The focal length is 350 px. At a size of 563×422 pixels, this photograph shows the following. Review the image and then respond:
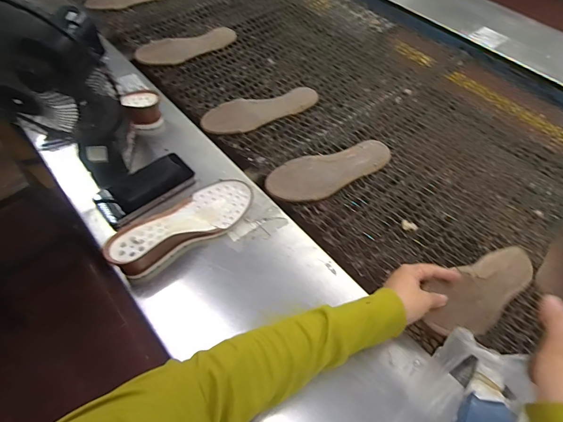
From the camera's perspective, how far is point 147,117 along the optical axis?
0.679m

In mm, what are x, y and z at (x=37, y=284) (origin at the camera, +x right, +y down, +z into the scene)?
(-1075, 324, 1557)

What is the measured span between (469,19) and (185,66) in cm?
82.6

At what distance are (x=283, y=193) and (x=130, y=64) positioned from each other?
499 millimetres

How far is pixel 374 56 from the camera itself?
0.931m

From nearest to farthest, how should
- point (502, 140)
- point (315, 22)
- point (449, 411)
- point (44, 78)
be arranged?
point (449, 411)
point (44, 78)
point (502, 140)
point (315, 22)

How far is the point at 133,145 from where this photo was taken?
664 mm

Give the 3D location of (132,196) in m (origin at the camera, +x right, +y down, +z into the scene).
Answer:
(-0.244, -0.024, 0.581)

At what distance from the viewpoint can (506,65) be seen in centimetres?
91.4

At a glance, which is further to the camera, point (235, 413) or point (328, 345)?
point (328, 345)

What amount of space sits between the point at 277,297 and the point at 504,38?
0.968m

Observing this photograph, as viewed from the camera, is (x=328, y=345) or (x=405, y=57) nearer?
(x=328, y=345)

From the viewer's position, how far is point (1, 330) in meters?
1.550

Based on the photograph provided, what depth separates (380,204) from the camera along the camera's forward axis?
2.151 feet

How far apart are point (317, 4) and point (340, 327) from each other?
3.371 ft

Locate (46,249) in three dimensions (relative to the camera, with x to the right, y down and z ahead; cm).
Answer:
(-100.0, 16.6, 151.0)

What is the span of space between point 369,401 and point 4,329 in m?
1.753

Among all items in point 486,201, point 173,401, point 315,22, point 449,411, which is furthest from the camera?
point 315,22

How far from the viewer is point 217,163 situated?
0.640 metres

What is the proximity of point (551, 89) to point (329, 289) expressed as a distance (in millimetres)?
814

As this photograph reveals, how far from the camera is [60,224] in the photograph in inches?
56.88

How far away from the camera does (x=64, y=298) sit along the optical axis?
5.327 feet

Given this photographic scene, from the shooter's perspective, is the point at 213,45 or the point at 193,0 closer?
the point at 213,45
